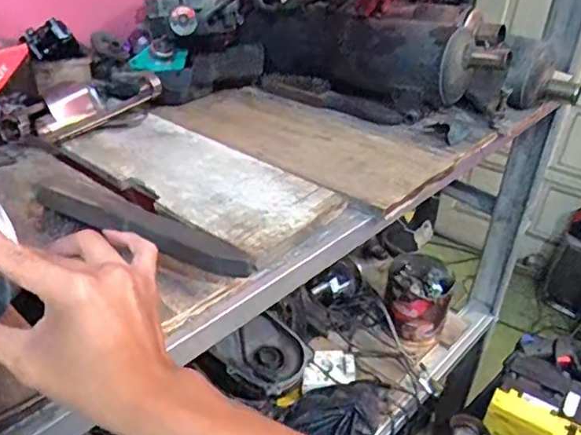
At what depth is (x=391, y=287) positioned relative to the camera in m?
1.214

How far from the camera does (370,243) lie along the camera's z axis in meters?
1.445

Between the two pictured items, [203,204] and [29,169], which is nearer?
[203,204]

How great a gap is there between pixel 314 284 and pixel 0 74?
741mm

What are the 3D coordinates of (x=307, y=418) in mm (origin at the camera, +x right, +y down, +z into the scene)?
(29, 340, 951)

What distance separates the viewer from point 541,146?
1.169m

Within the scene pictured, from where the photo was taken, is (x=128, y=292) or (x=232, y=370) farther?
(x=232, y=370)

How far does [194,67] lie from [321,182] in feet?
1.098

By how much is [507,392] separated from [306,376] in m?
0.374

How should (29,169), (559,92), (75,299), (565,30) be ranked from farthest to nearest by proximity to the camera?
(565,30) → (559,92) → (29,169) → (75,299)

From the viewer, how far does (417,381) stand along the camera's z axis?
116.6 centimetres

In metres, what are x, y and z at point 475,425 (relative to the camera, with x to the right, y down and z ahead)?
(0.342, 0.386, 1.039)

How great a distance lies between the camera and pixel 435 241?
2316mm

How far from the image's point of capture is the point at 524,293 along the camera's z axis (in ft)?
6.700

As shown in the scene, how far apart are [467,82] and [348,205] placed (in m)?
0.300

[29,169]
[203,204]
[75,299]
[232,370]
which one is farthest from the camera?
[232,370]

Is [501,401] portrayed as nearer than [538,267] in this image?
Yes

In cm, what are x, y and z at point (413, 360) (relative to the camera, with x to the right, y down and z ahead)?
(25.9, 30.1, 118.3)

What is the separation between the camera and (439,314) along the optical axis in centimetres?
118.5

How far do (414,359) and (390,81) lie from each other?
61.8cm

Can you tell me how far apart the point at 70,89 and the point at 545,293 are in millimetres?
1794

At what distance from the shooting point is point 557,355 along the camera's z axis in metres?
1.187

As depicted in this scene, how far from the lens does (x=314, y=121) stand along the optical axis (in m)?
0.851
